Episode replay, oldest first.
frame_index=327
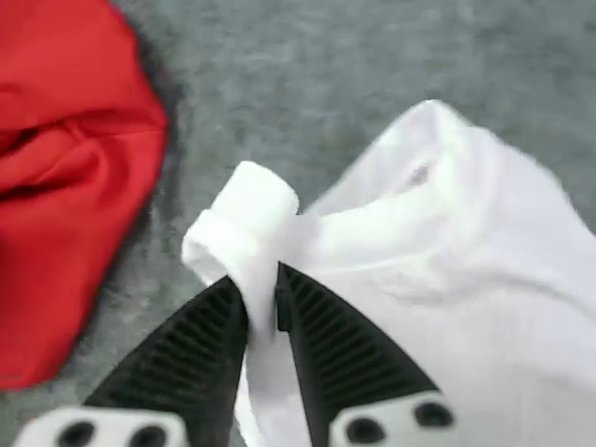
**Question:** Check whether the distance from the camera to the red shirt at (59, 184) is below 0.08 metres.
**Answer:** no

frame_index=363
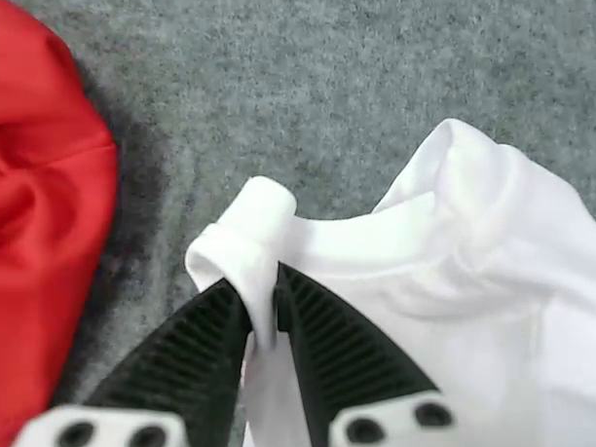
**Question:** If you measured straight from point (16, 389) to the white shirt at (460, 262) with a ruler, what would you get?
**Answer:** 0.145 metres

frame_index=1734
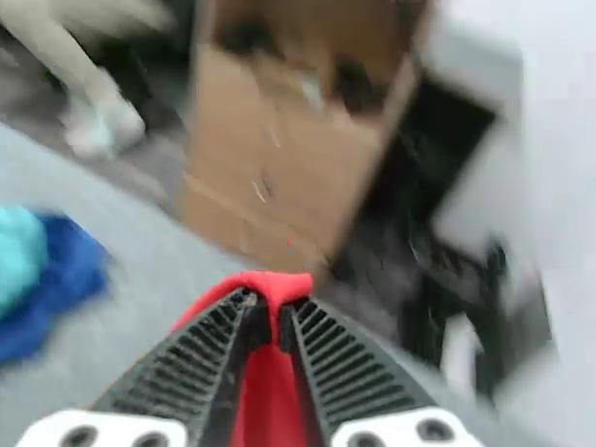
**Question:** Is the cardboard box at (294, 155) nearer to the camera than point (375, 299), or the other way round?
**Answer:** the cardboard box at (294, 155)

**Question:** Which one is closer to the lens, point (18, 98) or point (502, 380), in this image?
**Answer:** point (502, 380)

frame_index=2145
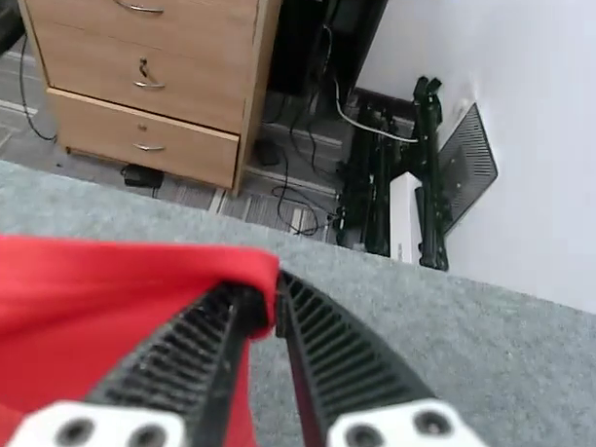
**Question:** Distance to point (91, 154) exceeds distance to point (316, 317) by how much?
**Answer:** 1.149 metres

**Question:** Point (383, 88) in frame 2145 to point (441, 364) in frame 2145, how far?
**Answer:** 1.254 metres

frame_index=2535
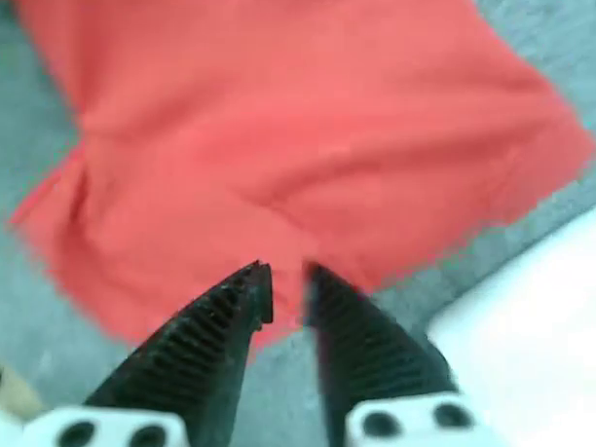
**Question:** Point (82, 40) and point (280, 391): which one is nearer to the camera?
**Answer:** point (82, 40)

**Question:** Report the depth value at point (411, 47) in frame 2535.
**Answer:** 0.191 metres

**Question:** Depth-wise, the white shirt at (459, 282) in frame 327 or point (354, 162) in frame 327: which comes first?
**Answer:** the white shirt at (459, 282) in frame 327

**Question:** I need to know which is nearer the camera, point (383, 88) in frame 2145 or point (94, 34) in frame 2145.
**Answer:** point (94, 34) in frame 2145

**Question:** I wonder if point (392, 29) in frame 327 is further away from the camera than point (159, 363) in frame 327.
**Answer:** yes

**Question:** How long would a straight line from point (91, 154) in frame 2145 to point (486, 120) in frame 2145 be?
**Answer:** 1.057 metres

